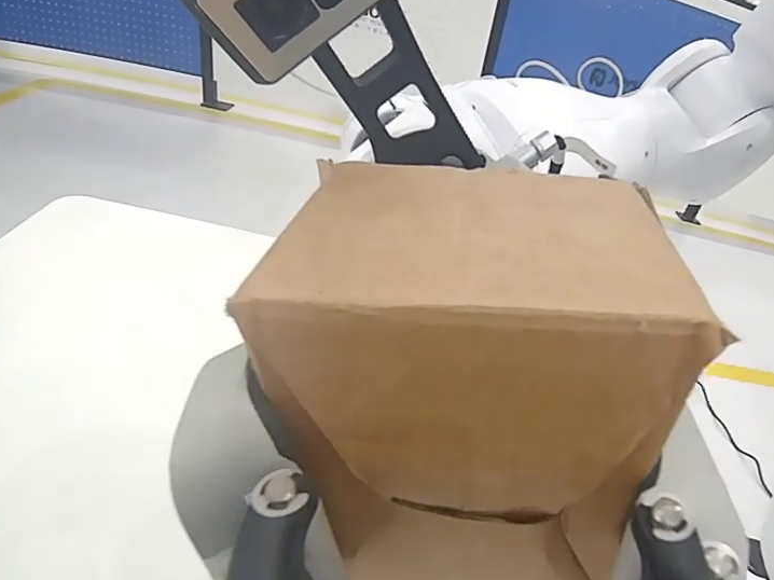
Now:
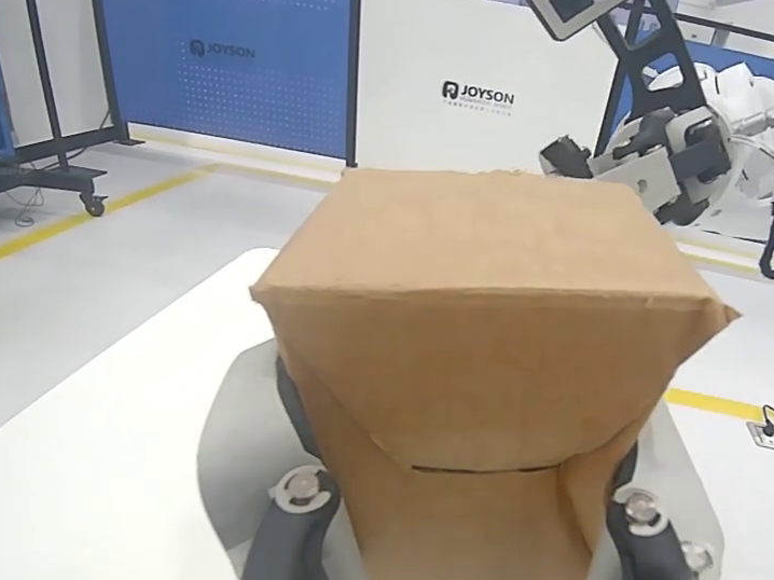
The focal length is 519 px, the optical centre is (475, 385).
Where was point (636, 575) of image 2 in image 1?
on the gripper
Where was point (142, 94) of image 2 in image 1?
out of view
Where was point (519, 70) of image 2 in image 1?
out of view
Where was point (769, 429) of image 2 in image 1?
hidden
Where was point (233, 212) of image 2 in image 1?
[66, 139]
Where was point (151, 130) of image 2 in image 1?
out of view
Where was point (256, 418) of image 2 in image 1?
moved
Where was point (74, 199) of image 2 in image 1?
out of view
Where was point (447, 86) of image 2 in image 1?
out of view
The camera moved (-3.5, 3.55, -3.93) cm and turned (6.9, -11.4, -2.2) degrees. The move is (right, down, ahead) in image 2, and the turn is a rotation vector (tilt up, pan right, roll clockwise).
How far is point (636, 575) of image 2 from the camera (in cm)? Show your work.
Match in image 1: it moves with the camera, so can't triangulate
Estimated depth ≈ 8.0 cm
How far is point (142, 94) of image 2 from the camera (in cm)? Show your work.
Match in image 1: out of view, so can't triangulate
Estimated depth ≈ 305.3 cm
